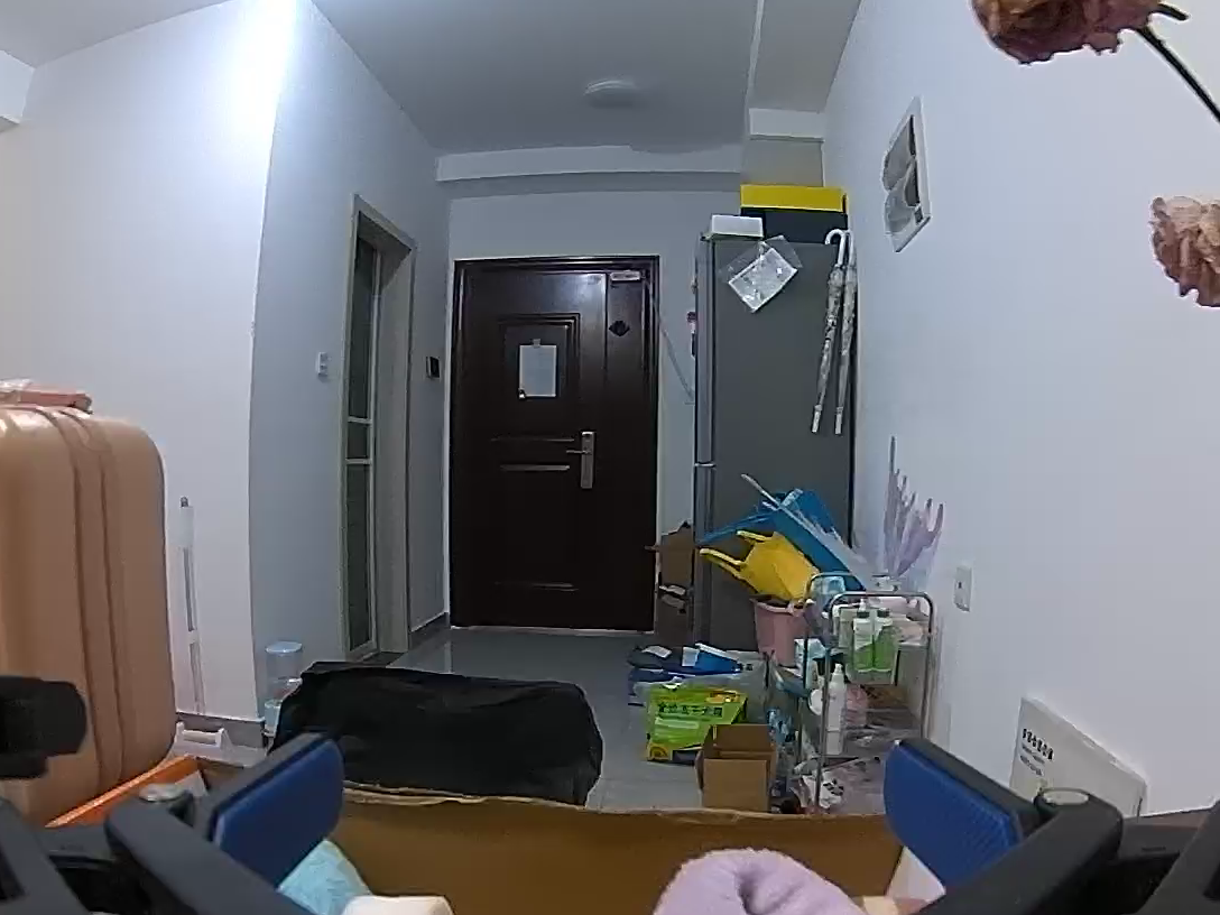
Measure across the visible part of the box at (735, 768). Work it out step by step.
Actual span ≈ 18.7 cm
Opposite edges: (698, 768), (774, 768)
Span in pixels = 774 − 698 = 76 px
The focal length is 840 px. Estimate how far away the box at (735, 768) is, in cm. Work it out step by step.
Distance = focal length × actual span ÷ span in pixels = 840 × 18.7 ÷ 76 = 206.7 cm
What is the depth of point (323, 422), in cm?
313.8
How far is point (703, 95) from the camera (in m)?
3.52
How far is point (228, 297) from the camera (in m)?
2.48
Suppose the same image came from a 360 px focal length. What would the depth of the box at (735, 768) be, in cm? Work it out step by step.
Distance = focal length × actual span ÷ span in pixels = 360 × 18.7 ÷ 76 = 88.6 cm
